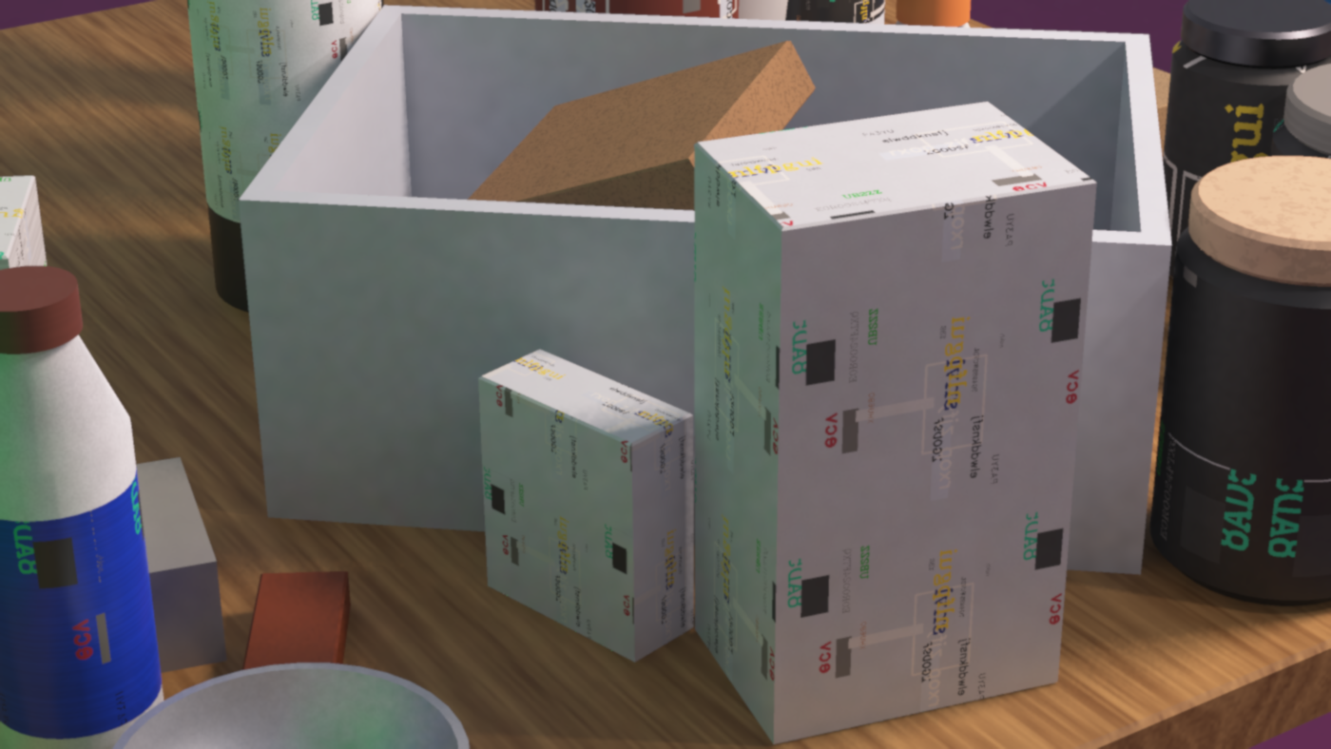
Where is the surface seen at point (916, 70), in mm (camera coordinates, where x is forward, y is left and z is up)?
(955, -97, 118)

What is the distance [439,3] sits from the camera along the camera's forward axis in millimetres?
1362

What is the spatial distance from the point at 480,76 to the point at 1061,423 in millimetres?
347

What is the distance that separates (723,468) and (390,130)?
0.288m

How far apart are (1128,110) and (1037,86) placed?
69 millimetres

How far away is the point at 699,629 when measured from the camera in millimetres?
789

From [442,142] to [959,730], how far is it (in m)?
0.369

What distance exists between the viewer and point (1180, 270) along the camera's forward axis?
78.3cm

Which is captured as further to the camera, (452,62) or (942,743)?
(452,62)

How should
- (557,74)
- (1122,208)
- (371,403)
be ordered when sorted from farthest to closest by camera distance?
1. (557,74)
2. (1122,208)
3. (371,403)

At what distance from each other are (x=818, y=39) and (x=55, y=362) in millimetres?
379

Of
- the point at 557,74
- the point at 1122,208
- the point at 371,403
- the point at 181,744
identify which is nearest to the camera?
the point at 181,744

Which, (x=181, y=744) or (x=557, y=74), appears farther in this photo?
(x=557, y=74)

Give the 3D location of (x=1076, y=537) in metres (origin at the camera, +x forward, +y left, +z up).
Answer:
(0.820, -0.137, -0.054)

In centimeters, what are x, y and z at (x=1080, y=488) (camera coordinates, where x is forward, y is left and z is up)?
(81.2, -13.6, -3.7)

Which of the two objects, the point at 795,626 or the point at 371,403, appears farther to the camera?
the point at 371,403

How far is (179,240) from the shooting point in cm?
107.5

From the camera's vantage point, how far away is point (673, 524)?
770 millimetres

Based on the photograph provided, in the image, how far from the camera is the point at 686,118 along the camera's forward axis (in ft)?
2.824

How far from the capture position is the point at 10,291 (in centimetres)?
67.8

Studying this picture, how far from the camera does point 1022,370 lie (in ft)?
2.327

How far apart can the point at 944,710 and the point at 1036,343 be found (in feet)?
0.403

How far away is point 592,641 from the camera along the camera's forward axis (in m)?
0.789
